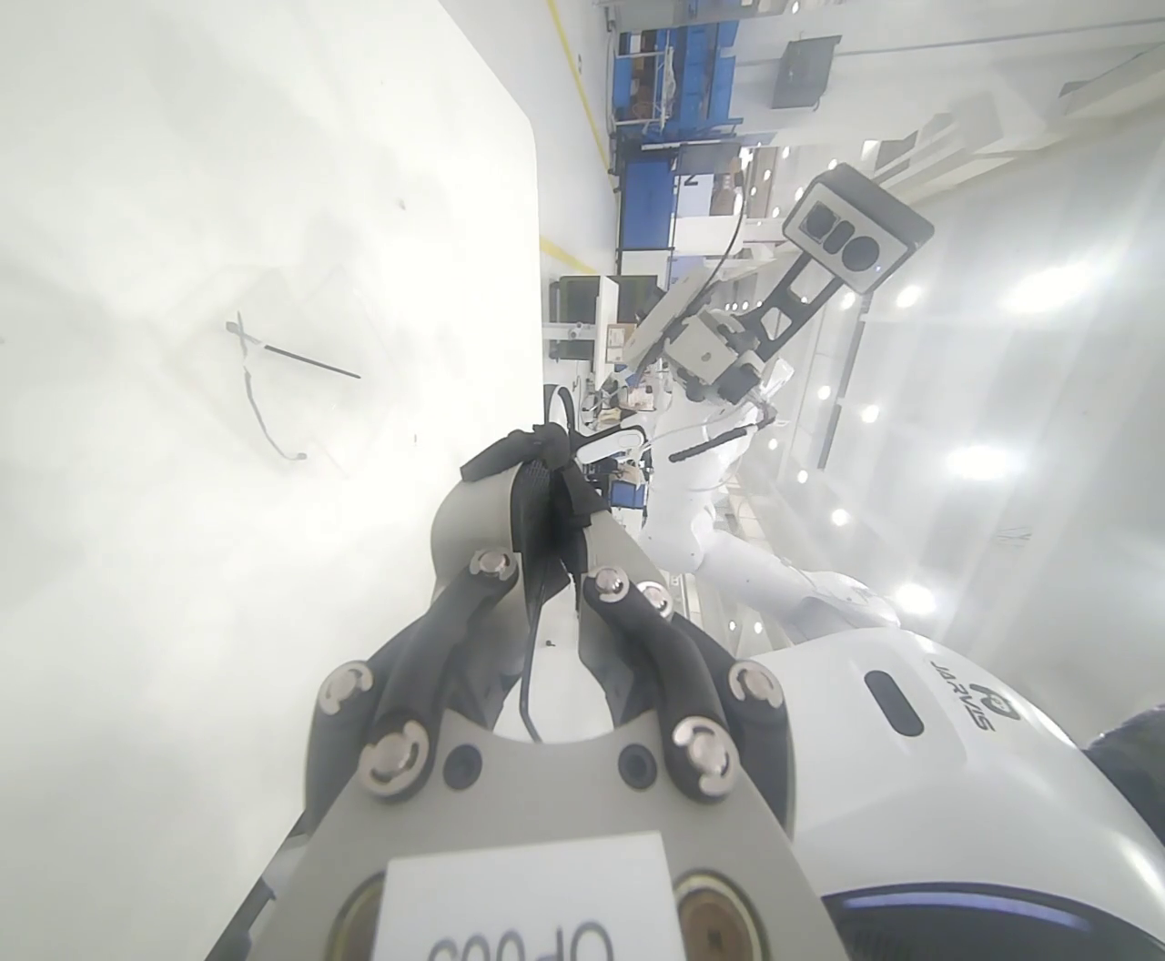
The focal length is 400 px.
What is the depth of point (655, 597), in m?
0.088
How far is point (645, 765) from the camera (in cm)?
6.1
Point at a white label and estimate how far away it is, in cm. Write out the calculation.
Pixel: (596, 899)
Opposite edges: (383, 896), (673, 896)
Size in pixels = 673 − 383 = 290 px
Actual size ≈ 3.3 cm
Depth = focal length × actual size / size in pixels = 400 × 3.3 / 290 = 4.6 cm
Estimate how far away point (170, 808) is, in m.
0.211
